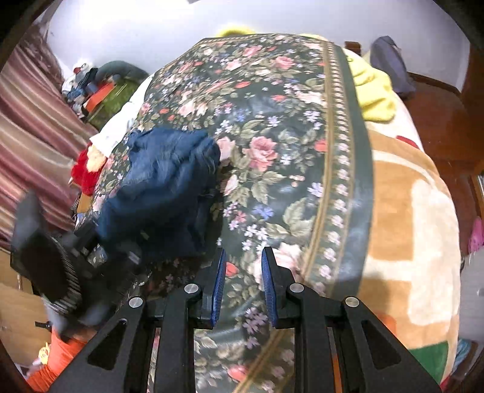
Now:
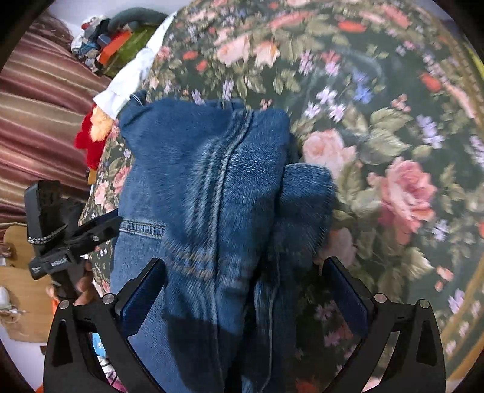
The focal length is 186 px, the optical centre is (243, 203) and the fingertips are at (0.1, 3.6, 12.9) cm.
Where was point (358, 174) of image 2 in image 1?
[238, 151]
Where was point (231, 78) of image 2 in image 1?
[186, 123]
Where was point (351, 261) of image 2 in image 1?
[237, 185]
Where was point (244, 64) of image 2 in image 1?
[192, 115]
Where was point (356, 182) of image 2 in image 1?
[238, 155]
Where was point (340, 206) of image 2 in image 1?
[233, 168]
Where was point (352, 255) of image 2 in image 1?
[237, 182]
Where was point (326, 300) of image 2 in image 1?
[227, 206]
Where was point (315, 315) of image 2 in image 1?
[223, 214]
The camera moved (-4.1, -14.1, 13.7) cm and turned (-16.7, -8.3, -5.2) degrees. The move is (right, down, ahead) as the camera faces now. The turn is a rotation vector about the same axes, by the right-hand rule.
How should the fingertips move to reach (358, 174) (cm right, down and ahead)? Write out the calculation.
Match in image 1: (238, 151)
Lens distortion: large, but it mostly cancels out here
Corrected for the turn = (238, 151) rotated by (16.7, 8.3, 5.2) degrees = (275, 86)
Shift in y = 86 - 174 = -88 px
Pixels from centre = 86 - 203 = -117 px
Depth = (focal length · move down - pixels from centre · move ahead) / shift = (186 · (-14.1) - (-117) · 13.7) / (-88) = (-2622.6 - (-1602.9)) / (-88) = -1019.7 / (-88) = 11.6 cm
Right of the camera ≈ 8.4 cm
Down from the camera ≈ -2.1 cm
From the fingertips = (right, down, depth) - fingertips = (8.4, -2.1, 11.6) - (0.1, 3.6, 12.9) = (8.3, -5.7, -1.3) cm
Between the fingers? no
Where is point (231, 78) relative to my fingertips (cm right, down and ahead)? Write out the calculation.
Match in image 1: (186, 123)
Lens distortion: too large to triangulate
Depth by eye ≈ 17.7 cm
Right of the camera ≈ -1.4 cm
Down from the camera ≈ -14.4 cm
From the fingertips = (right, down, depth) - fingertips = (-1.4, -14.4, 17.7) - (0.1, 3.6, 12.9) = (-1.5, -18.0, 4.8) cm
Between the fingers? no
